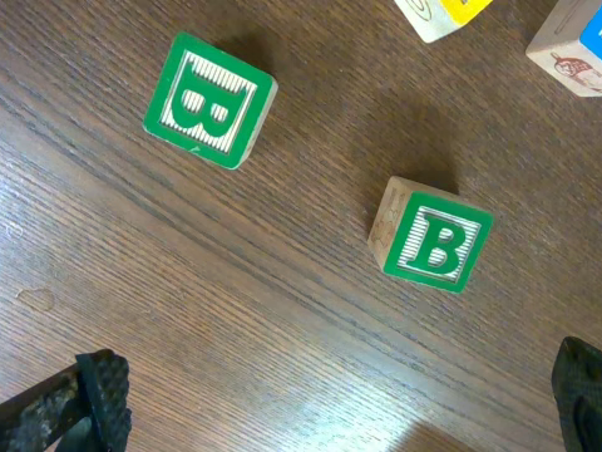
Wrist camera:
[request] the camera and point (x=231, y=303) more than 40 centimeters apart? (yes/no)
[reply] no
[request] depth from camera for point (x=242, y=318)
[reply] 17.3 centimeters
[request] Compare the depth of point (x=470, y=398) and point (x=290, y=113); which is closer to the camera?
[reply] point (x=290, y=113)
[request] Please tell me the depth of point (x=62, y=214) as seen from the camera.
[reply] 16.1 centimeters
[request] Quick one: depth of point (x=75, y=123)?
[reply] 15.2 centimeters
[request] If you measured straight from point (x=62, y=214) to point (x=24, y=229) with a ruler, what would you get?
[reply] 1.6 centimeters
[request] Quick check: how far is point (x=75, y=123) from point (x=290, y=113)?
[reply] 7.8 centimeters
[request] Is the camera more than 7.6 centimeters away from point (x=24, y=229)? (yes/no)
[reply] yes
